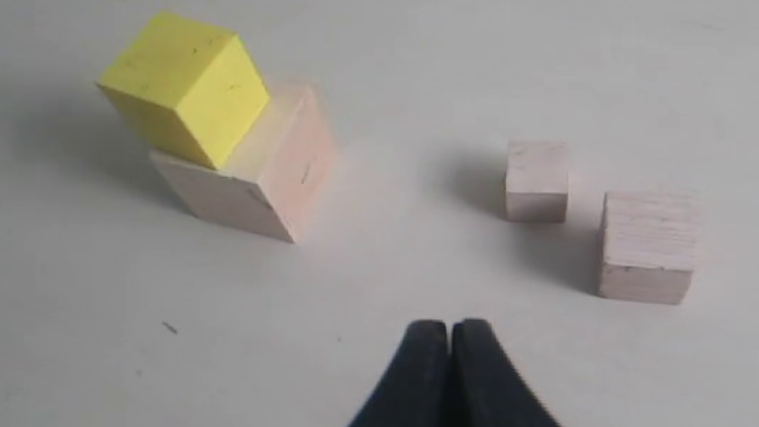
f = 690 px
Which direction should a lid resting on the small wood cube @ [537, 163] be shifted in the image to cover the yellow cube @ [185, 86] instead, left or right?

left

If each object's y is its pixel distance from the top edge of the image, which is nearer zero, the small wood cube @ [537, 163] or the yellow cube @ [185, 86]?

the yellow cube

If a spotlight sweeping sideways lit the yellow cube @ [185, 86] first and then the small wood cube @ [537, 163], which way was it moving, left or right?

right

